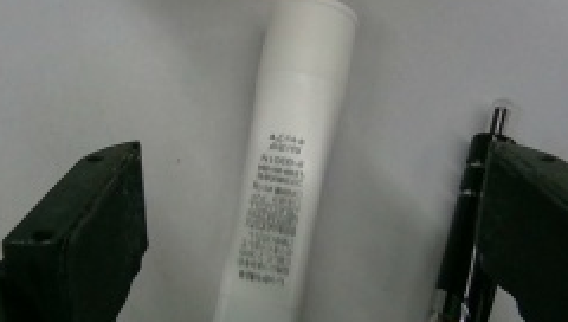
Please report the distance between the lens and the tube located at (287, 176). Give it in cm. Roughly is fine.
approx. 12 cm
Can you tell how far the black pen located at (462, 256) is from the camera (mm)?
approx. 131 mm
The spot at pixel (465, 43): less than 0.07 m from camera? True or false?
false
